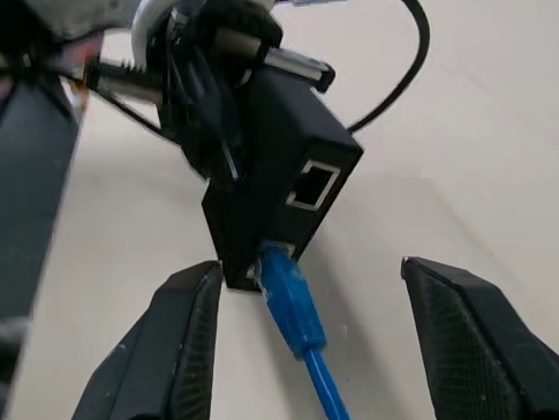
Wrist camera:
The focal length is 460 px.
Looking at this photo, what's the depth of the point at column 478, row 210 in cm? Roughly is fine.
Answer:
about 31 cm
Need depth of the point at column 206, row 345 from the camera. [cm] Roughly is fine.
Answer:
about 8 cm
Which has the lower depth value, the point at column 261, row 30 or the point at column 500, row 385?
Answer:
the point at column 500, row 385
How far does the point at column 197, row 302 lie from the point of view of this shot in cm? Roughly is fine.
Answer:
about 8 cm
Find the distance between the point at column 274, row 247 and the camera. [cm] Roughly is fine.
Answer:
about 14 cm
